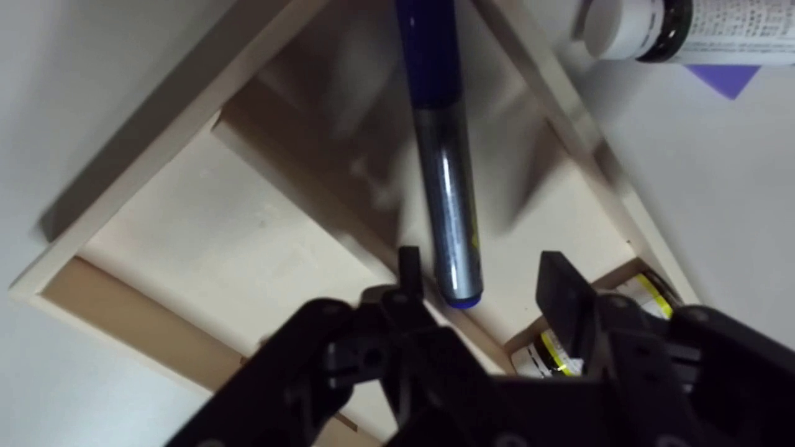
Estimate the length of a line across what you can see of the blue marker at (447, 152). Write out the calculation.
Real size ≈ 1.8 cm
Opposite edges: (419, 155), (469, 150)
Size in the image = √((469 − 419)² + (155 − 150)²) = 50 px
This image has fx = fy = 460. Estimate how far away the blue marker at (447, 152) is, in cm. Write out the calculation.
Distance from the camera = focal length × real size ÷ size in the image = 460 × 1.8 ÷ 50 = 16.6 cm
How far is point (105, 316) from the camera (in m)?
0.164
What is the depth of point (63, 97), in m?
0.144
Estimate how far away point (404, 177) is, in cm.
17.5
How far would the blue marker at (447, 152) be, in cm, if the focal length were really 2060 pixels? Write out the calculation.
Distance from the camera = focal length × real size ÷ size in the image = 2060 × 1.8 ÷ 50 = 74.2 cm
